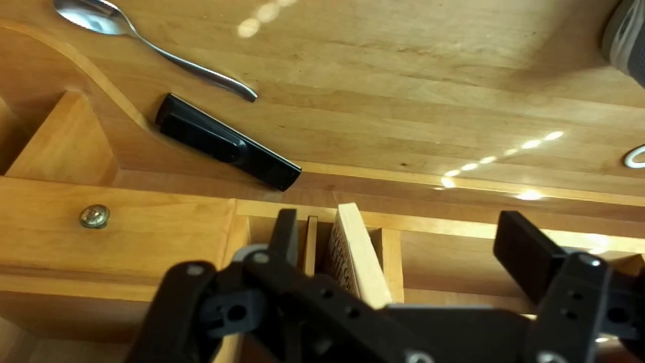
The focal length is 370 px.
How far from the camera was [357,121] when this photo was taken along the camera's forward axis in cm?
46.8

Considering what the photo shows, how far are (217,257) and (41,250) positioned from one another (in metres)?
0.134

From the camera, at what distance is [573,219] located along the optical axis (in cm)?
57.6

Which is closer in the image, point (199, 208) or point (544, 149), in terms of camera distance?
point (199, 208)

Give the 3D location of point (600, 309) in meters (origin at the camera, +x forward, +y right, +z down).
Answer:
(0.087, 0.064, 0.030)

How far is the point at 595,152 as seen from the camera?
49.3 centimetres

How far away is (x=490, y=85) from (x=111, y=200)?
0.403 metres

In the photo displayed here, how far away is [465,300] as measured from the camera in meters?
0.475

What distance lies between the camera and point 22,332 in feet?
1.200

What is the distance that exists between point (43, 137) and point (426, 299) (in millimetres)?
470

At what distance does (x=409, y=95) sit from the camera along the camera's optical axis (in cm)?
43.3

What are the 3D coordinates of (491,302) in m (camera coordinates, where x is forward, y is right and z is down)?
(0.477, 0.214, 0.154)

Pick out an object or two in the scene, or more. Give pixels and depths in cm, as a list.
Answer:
- shelf (320, 213): 36.2 cm
- desk (403, 75): 41.2 cm

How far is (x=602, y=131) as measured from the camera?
46.4 centimetres

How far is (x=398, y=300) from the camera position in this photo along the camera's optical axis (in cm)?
31.7

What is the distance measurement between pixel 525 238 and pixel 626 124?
0.443 meters

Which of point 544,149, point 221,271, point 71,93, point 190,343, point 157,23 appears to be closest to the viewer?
point 190,343

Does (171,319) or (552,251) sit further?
(552,251)
